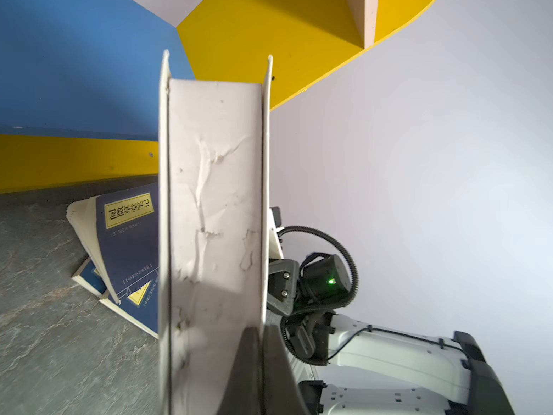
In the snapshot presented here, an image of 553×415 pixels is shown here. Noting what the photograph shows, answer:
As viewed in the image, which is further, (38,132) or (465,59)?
(465,59)

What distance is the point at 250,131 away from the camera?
0.090 metres

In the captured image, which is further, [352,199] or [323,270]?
[352,199]

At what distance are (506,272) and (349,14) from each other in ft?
2.156

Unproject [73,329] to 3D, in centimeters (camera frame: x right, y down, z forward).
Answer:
(-24.1, 13.5, 26.3)

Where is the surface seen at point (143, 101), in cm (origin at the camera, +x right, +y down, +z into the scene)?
(-16.7, -12.4, 28.3)

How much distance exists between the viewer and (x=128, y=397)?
293 millimetres

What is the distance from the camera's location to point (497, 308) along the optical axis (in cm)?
62.6

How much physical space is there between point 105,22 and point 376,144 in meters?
0.639

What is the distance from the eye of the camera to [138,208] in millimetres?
341

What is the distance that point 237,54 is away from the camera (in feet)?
1.236

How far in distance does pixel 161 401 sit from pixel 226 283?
0.046 m

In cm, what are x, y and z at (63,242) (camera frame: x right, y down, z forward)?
(-26.9, 4.1, 27.9)

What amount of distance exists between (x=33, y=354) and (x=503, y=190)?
2.906ft

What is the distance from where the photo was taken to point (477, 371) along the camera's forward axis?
0.325 meters

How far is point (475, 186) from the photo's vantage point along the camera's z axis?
0.624 meters

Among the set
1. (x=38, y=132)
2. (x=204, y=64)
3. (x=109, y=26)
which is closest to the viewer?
(x=38, y=132)

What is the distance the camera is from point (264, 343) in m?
0.083

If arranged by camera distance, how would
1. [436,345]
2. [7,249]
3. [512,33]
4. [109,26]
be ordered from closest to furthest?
[7,249] → [109,26] → [436,345] → [512,33]

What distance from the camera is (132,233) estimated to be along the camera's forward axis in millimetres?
326

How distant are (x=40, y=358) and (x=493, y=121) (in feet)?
2.966

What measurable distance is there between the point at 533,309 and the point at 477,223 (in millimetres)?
209

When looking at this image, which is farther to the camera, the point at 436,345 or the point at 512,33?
the point at 512,33
